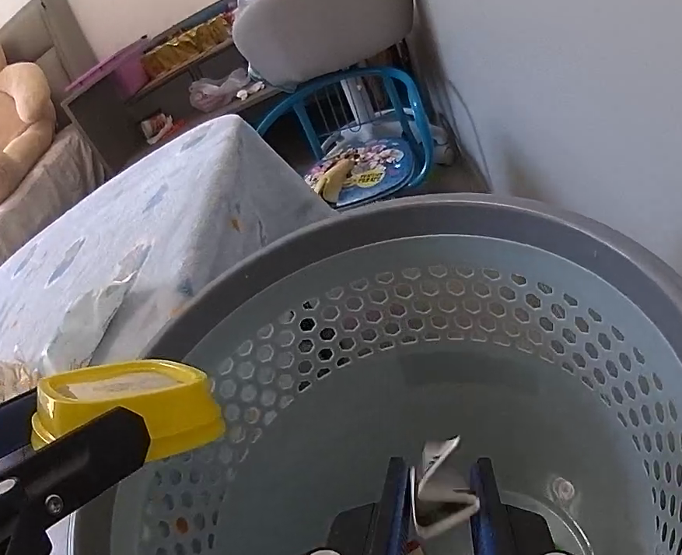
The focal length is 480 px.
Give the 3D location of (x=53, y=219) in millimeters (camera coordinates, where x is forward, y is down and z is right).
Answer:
(1254, -204, -879)

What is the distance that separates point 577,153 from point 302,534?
0.373m

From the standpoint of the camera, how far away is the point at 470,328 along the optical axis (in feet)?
0.833

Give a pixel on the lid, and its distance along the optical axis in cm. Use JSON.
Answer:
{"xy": [127, 403], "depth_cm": 12.6}

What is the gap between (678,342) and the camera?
12.8 cm

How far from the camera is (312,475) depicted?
0.963 feet

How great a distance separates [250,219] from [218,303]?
0.854 ft

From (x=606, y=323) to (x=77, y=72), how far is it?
2.093 m

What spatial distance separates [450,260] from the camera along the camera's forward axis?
0.235 m

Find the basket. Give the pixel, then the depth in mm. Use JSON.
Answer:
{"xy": [672, 329], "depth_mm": 132}

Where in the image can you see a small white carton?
[438,481]

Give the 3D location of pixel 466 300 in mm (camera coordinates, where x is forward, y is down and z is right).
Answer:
(245, 12, 66)

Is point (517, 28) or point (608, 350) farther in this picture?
point (517, 28)

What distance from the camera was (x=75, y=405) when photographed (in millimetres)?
121

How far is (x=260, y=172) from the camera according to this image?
0.562m

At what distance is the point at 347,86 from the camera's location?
108.3 centimetres

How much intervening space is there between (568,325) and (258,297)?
15.6 centimetres

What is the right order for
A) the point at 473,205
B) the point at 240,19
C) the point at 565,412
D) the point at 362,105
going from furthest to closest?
the point at 362,105, the point at 240,19, the point at 565,412, the point at 473,205

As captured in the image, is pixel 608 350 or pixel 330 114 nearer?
pixel 608 350

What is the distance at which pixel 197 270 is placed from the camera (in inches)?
13.57
